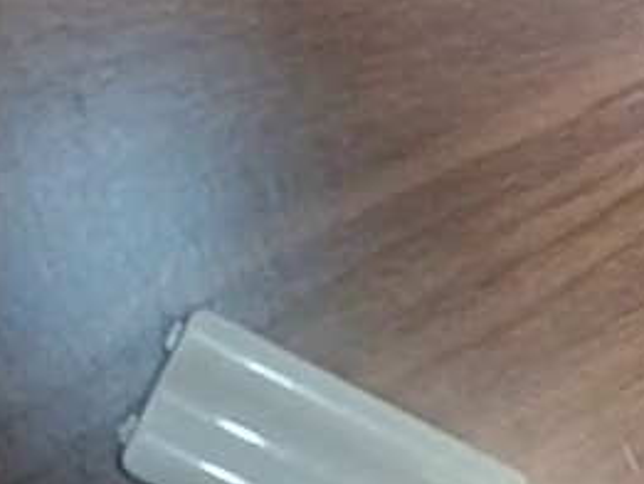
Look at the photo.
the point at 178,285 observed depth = 110mm
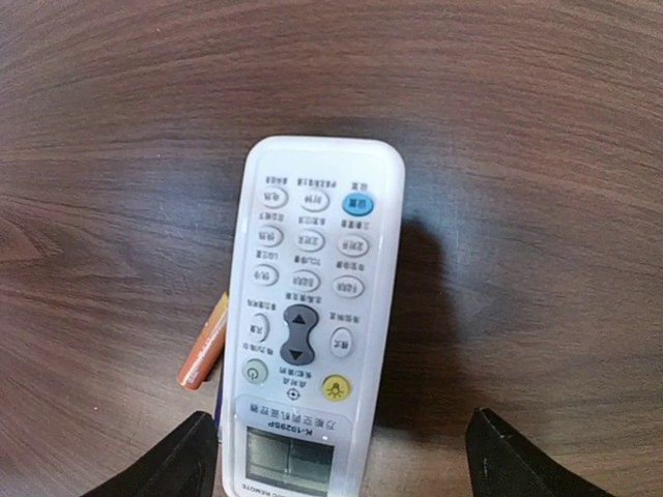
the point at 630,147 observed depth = 102mm
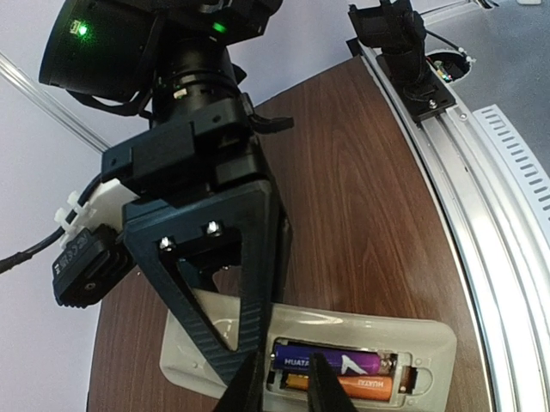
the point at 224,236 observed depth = 108mm
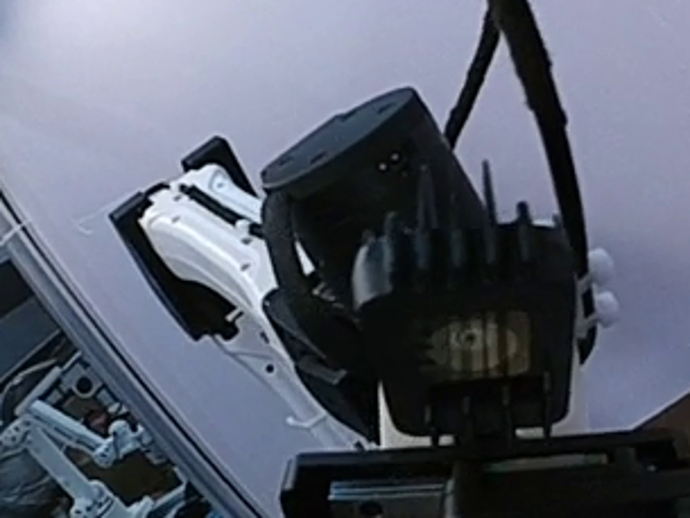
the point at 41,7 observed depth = 730mm
